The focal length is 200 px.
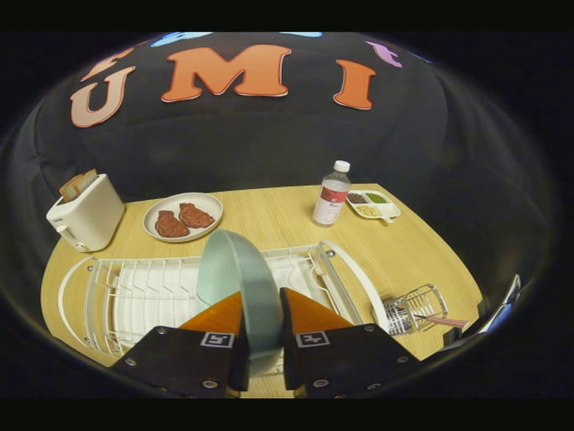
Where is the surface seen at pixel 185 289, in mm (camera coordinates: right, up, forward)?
(-168, -144, 276)

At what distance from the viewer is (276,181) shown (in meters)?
0.636

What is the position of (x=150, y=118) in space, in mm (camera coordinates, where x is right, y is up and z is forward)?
(-368, 324, 386)

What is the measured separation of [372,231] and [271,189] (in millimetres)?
316

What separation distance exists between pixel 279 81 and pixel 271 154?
261mm

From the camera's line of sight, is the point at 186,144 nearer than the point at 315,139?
Yes

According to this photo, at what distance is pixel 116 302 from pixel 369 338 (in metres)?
0.396

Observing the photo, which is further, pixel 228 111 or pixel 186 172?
pixel 186 172

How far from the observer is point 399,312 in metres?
0.251

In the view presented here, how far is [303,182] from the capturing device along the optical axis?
66.0 centimetres

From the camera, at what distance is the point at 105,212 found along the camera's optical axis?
32.0 cm

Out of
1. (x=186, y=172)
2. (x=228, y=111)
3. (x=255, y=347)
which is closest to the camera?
(x=255, y=347)

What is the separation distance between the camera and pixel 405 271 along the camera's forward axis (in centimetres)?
37.5

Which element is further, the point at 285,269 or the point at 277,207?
the point at 277,207

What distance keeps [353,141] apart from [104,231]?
0.783 m

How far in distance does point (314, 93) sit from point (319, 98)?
2.2 centimetres

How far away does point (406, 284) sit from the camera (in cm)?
34.7

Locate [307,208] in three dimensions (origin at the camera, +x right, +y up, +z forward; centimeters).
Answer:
(5.4, 2.3, 51.8)

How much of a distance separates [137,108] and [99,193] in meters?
0.299

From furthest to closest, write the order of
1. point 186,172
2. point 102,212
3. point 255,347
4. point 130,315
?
point 186,172 > point 102,212 > point 130,315 > point 255,347

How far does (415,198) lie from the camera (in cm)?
86.2

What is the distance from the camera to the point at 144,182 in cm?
51.4

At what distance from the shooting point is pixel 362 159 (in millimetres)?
652
